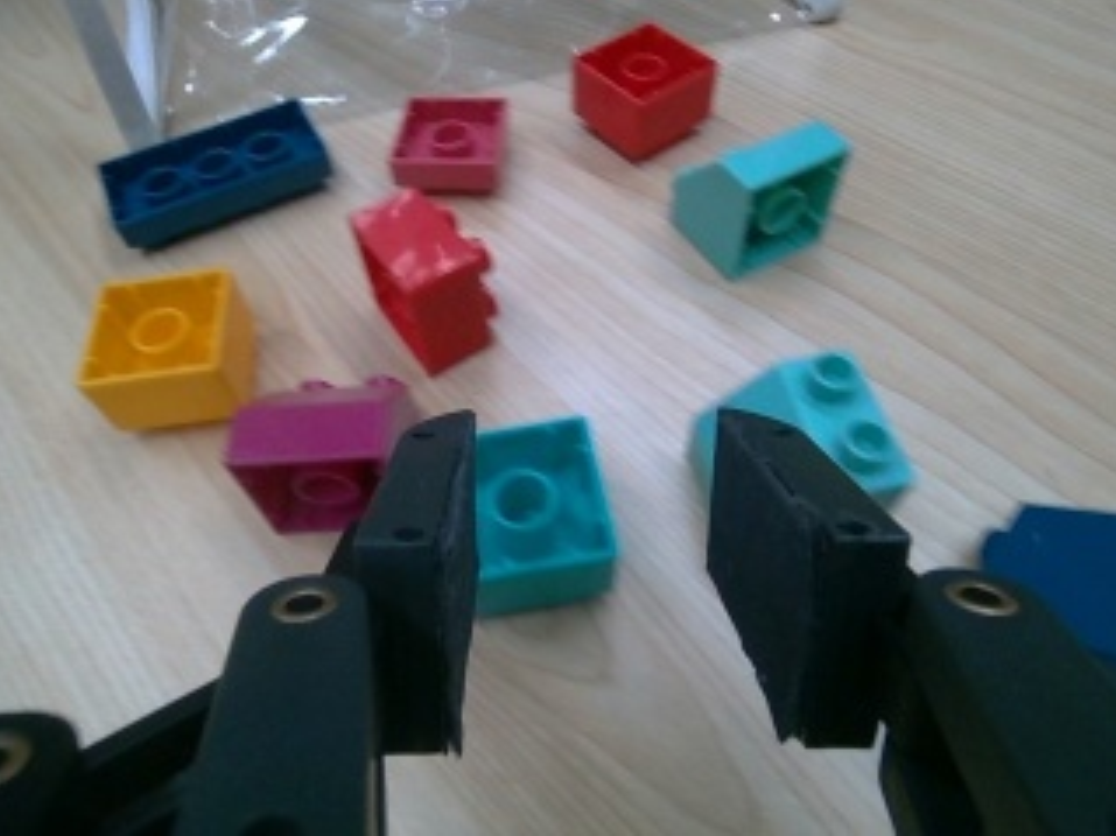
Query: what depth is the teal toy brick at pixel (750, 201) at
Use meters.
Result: Its depth is about 0.182 m.
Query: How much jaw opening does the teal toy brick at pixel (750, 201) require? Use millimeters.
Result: That'd be about 42 mm.
